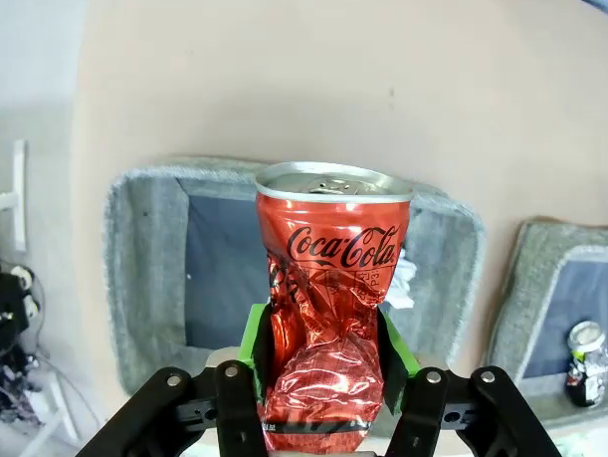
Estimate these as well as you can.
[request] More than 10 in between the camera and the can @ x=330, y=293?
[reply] nope
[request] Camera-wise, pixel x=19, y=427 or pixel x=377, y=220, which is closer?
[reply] pixel x=377, y=220
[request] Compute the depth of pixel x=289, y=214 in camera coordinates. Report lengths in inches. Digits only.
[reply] 4.2
